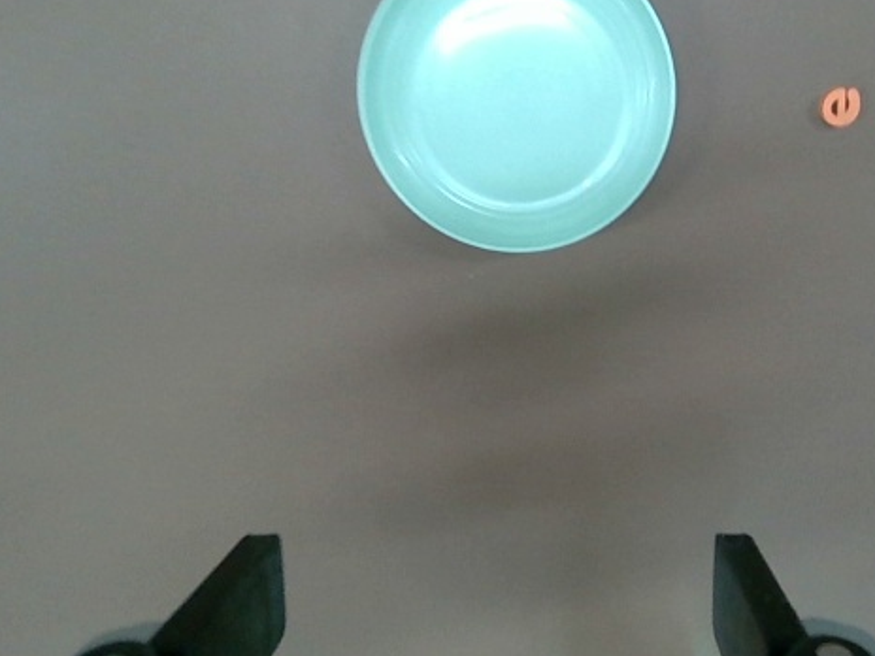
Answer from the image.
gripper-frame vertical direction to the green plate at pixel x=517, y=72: up
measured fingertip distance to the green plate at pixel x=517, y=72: 35.9 cm
